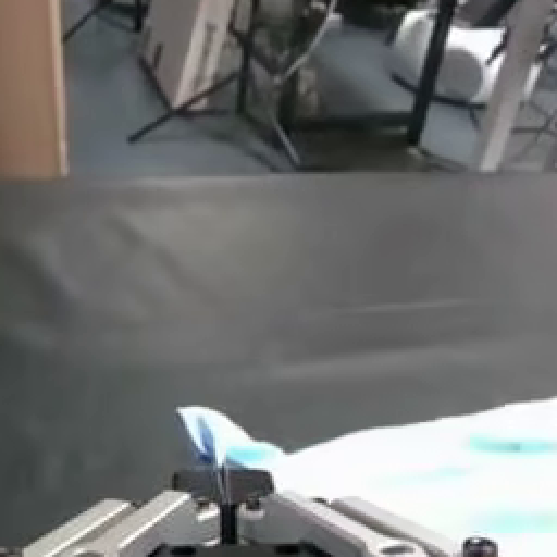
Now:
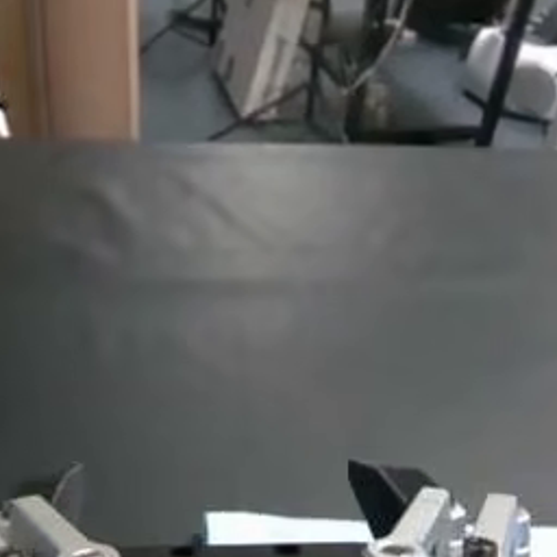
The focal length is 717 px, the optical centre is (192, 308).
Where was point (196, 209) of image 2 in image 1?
[146, 268]
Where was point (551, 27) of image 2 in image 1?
[474, 9]
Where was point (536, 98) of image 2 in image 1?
[463, 82]
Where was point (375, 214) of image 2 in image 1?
[350, 263]
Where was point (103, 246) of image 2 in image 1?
[36, 326]
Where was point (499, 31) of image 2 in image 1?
[425, 15]
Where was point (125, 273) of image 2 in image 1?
[65, 362]
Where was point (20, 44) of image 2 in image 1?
out of view
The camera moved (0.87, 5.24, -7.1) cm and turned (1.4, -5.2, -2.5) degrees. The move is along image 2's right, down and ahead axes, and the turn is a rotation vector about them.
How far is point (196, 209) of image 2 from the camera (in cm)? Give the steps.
In image 1: (146, 268)
Lens distortion: small
Without the rotation = (146, 268) rotated by (-1.4, 5.2, 2.5) degrees = (213, 285)
Shift in y = 285 - 209 = 76 px
Pixels from centre = 285 - 308 = -23 px
Depth = (focal length * move down - pixels from centre * move ahead) / shift = (717 * 5.24 - (-23) * (-7.1)) / 76 = (3757.08 - 163.3) / 76 = 3593.78 / 76 = 47.3 cm
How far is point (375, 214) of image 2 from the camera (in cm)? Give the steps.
In image 1: (350, 263)
Lens distortion: small
Without the rotation = (350, 263) rotated by (-1.4, 5.2, 2.5) degrees = (421, 288)
Shift in y = 288 - 214 = 74 px
Pixels from centre = 288 - 308 = -20 px
Depth = (focal length * move down - pixels from centre * move ahead) / shift = (717 * 5.24 - (-20) * (-7.1)) / 74 = (3757.08 - 142) / 74 = 3615.08 / 74 = 48.9 cm
